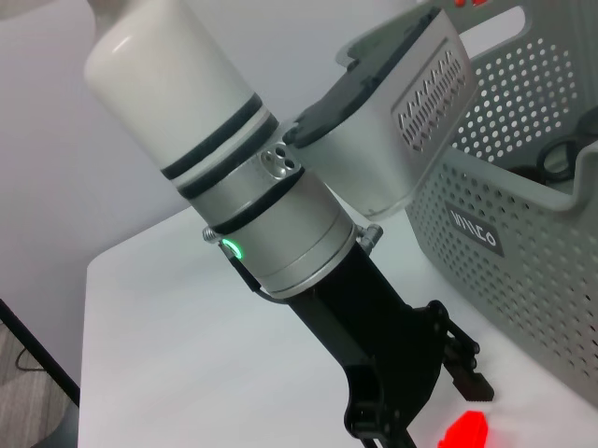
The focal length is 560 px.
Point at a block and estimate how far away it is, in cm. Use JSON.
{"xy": [465, 431], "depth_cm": 33.6}
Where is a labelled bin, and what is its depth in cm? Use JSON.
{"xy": [524, 187], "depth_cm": 26.2}
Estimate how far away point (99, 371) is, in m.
0.566
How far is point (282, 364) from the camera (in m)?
0.465
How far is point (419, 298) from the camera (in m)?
0.464
